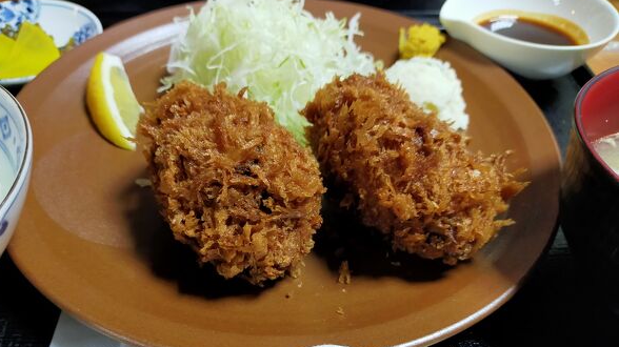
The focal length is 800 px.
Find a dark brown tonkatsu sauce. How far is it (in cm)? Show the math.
Pixel: (535, 29)
Edges: (478, 21), (586, 38)
Span in pixels = sqrt((586 - 478)^2 + (38 - 21)^2) = 109 px
Actual span: about 6.6 cm
Distance from the camera = focal length * actual span / span in pixels = 800 * 6.6 / 109 = 48.4 cm
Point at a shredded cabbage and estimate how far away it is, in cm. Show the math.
Pixel: (266, 50)
Edges: (174, 42), (374, 63)
Span in pixels = sqrt((374 - 174)^2 + (63 - 42)^2) = 201 px
Actual span: about 11.0 cm
Distance from the camera = focal length * actual span / span in pixels = 800 * 11.0 / 201 = 43.8 cm
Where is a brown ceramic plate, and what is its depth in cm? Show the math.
Pixel: (288, 314)
Edges: (23, 218), (550, 235)
Span in pixels = sqrt((550 - 23)^2 + (235 - 218)^2) = 527 px
Actual span: about 22.7 cm
Distance from the camera = focal length * actual span / span in pixels = 800 * 22.7 / 527 = 34.5 cm
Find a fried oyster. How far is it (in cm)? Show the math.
Pixel: (408, 169)
Edges: (316, 96), (493, 237)
Span in pixels = sqrt((493 - 316)^2 + (237 - 96)^2) = 226 px
Actual span: about 9.6 cm
Distance from the camera = focal length * actual span / span in pixels = 800 * 9.6 / 226 = 34.0 cm
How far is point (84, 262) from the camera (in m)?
0.34
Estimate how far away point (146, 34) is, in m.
0.46
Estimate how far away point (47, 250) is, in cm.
33.7
